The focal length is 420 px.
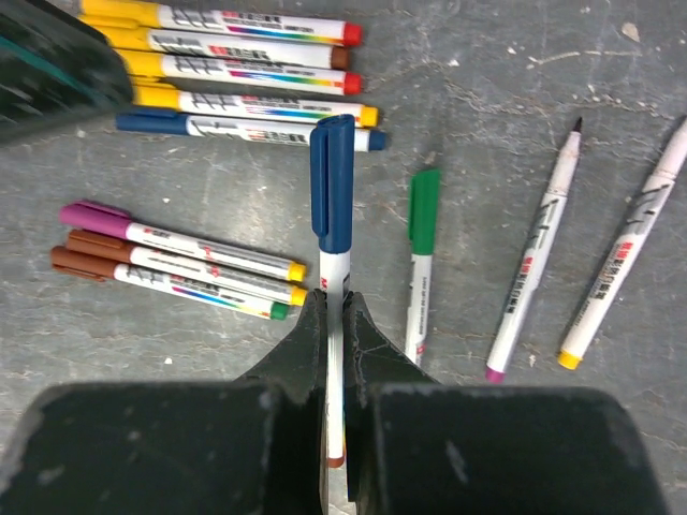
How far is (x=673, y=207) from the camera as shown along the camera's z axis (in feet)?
0.646

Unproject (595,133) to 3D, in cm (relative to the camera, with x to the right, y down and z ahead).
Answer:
(11.8, -5.9, 19.5)

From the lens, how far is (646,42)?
0.185 metres

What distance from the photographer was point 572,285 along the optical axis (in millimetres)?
210

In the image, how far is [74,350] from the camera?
0.260 metres

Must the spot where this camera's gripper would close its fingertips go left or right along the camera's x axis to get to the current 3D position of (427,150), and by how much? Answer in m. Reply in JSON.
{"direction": "right", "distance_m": 0.044}

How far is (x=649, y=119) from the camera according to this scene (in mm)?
191

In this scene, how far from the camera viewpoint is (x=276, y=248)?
22.8 cm

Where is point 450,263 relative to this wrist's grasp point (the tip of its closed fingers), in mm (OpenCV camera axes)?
(57, -14, 67)

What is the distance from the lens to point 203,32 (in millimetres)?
204

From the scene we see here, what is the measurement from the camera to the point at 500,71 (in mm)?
196

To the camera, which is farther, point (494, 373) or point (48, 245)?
point (48, 245)

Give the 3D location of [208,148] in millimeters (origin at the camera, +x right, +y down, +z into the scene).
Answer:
(-72, -59, 222)

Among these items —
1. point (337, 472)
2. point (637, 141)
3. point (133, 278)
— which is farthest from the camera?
point (133, 278)

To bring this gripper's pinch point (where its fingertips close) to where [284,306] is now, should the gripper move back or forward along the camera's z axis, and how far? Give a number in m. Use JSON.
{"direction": "forward", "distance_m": 0.078}

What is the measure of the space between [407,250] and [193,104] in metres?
0.131

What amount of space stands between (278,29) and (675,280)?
0.744 ft

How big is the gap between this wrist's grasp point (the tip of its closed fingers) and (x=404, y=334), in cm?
8.9

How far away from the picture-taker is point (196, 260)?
229mm

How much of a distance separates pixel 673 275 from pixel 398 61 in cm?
17.0

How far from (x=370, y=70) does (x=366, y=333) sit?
0.148 metres

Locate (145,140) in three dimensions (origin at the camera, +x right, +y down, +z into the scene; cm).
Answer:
(-10.7, -6.5, 22.6)

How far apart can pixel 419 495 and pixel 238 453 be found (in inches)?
0.53

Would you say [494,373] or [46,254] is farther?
[46,254]

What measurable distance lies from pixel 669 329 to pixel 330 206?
19.3 cm

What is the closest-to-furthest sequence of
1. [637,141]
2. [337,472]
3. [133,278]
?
[337,472] < [637,141] < [133,278]

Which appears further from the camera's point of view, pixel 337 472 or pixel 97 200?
pixel 97 200
